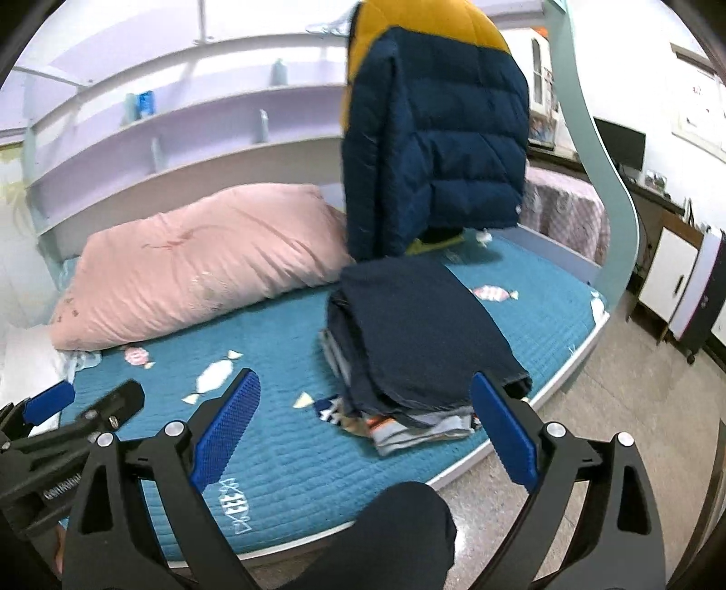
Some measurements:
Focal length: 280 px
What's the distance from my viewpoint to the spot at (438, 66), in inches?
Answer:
18.0in
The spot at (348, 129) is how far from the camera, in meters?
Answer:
0.471m
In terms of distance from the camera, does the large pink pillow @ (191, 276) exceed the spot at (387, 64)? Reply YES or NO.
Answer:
YES
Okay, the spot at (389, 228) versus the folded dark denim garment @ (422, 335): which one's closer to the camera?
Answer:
The folded dark denim garment @ (422, 335)
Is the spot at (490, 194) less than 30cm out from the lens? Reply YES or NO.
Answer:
NO
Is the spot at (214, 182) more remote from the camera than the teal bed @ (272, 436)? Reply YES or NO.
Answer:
YES
